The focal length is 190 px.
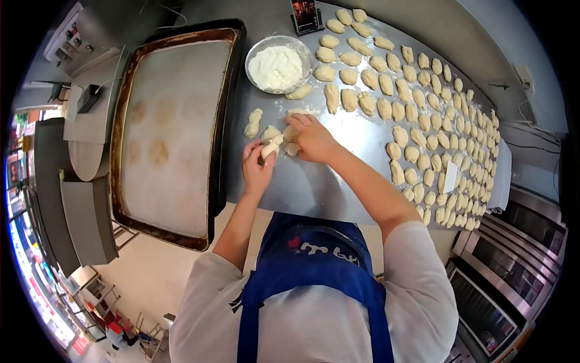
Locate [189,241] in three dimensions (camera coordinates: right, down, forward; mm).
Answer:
(-278, 171, 438)

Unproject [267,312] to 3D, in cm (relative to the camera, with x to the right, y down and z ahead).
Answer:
(-3.0, 17.4, 19.5)

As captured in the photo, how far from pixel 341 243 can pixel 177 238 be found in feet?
1.542

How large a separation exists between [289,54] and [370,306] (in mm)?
624

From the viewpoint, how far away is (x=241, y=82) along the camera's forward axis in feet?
1.710

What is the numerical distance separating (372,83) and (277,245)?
576 mm

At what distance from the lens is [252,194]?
1.408ft

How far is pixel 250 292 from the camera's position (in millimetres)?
232

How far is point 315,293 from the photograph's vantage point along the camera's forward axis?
0.219 metres

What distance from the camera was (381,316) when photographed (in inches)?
6.59

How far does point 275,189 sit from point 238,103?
11.92 inches

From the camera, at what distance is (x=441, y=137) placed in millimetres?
522

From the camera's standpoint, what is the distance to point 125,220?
439 mm

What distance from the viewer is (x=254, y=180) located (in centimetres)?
42.5

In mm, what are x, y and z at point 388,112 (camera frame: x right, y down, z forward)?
(315, -214, 507)

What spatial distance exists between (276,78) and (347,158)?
311mm

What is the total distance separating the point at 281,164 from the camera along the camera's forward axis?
1.833 feet
